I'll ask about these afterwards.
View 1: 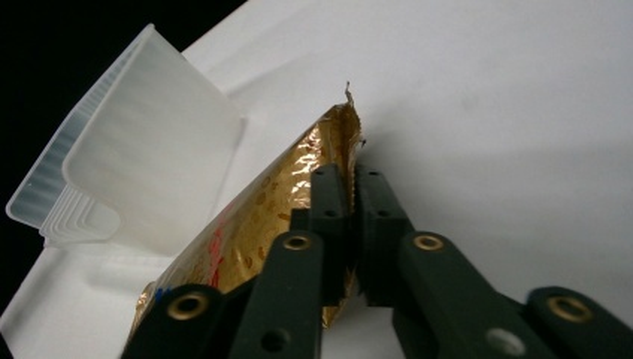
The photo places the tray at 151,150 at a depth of 0.198 metres.
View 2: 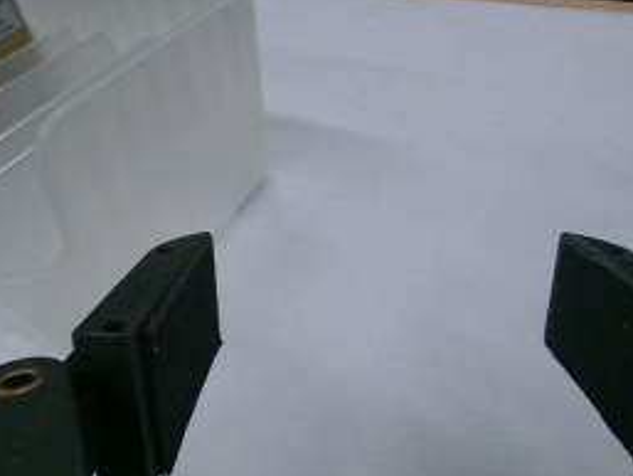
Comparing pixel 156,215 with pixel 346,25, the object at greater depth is pixel 346,25.
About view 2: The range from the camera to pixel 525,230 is 0.216 metres.
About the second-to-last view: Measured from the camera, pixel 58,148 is 0.338 metres away.
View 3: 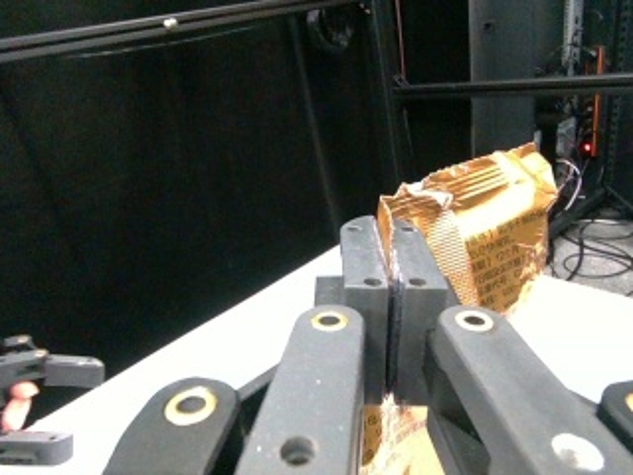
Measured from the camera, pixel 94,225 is 1.038 metres away.
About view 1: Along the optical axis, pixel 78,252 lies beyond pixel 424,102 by 0.266 metres.
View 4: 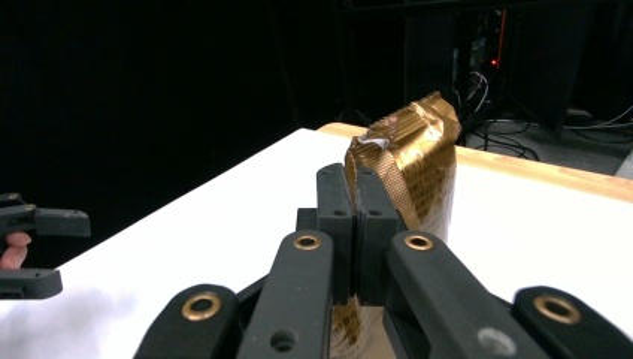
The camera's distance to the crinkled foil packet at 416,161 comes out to 0.125 metres.
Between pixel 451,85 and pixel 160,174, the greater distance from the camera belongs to pixel 451,85.
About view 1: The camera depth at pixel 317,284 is 0.058 metres.
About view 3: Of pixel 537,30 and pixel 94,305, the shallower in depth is pixel 94,305.
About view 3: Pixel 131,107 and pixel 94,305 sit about 0.484 metres from each other.
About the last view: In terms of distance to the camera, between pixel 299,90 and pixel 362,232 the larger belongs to pixel 299,90.
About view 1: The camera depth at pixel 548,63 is 0.121 metres.
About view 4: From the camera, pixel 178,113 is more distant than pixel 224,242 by 0.676 metres.
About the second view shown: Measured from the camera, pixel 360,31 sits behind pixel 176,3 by 0.140 metres.
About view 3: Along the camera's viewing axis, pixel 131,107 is 1.040 metres out.
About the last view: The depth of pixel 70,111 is 0.879 metres.
